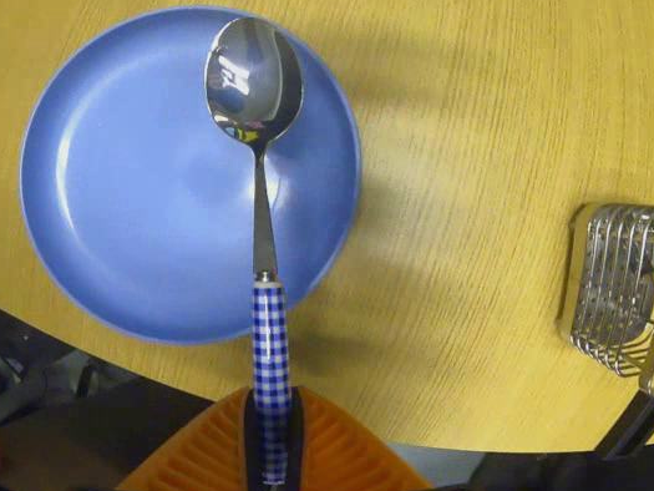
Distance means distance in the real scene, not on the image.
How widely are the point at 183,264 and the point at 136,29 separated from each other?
16.5 cm

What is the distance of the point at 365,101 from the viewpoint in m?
0.222

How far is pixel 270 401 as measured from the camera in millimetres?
125

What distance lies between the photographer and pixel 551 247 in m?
0.228

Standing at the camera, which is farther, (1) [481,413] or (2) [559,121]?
(1) [481,413]

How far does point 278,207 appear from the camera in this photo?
22.4cm

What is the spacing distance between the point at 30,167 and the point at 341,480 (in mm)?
246

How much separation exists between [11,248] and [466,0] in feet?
1.239

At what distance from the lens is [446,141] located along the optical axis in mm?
224

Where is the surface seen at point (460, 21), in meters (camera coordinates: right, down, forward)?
(0.089, -0.160, 0.212)

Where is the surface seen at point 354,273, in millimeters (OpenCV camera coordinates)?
(16, 18, 234)

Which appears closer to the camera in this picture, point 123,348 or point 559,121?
point 559,121

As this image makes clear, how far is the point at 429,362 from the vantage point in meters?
0.239

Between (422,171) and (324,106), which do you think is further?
(422,171)

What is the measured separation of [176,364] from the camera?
0.244m

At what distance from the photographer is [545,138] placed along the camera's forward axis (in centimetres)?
22.1

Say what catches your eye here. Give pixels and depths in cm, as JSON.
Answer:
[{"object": "blue plate", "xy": [131, 193], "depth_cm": 22.3}, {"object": "bench", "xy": [467, 81], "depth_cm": 21.8}]

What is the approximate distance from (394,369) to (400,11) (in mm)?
254
